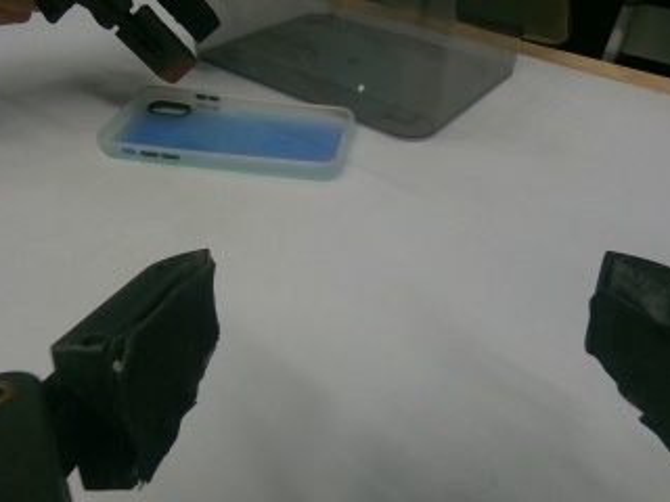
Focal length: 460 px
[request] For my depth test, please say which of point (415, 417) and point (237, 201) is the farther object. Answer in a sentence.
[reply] Point (237, 201) is the more distant one.
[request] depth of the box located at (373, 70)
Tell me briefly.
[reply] Roughly 0.273 meters from the viewpoint.
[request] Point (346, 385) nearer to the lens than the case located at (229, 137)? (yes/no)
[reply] Yes.
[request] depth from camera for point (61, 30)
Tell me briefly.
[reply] Looks like 0.429 meters.
